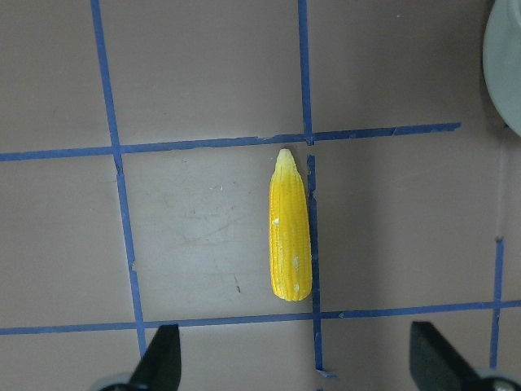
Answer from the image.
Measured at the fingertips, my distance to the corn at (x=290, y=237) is 277 mm.
